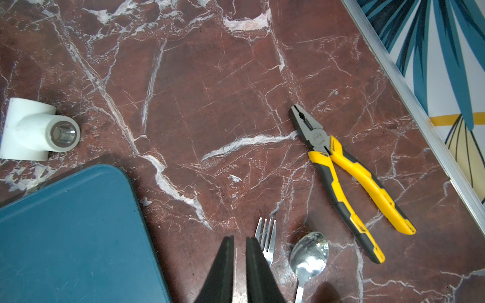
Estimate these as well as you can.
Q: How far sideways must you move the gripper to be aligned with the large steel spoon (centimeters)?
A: Right by 6.9 centimetres
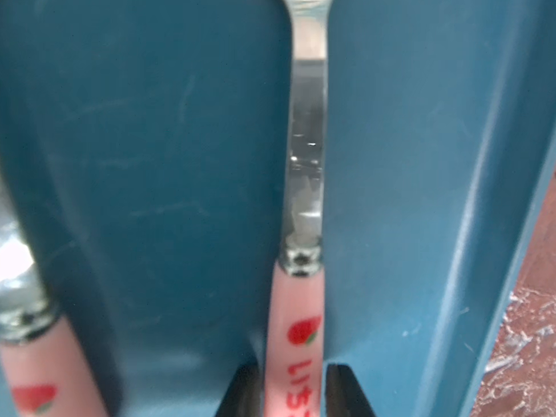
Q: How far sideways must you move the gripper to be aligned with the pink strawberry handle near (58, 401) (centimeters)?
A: Left by 4.1 centimetres
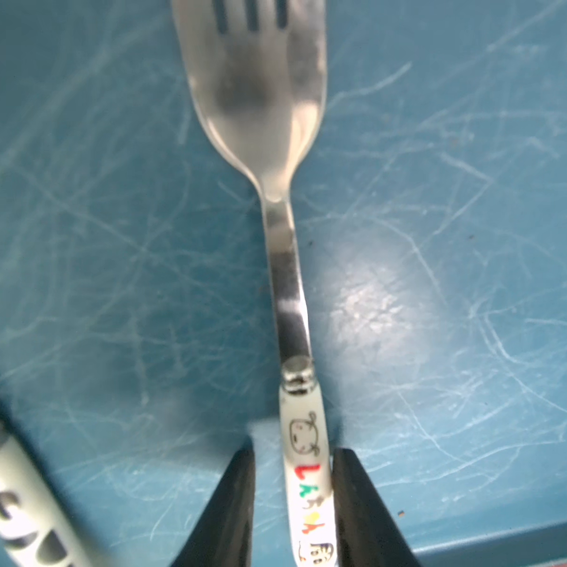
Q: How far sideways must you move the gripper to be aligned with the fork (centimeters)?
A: Left by 0.7 centimetres
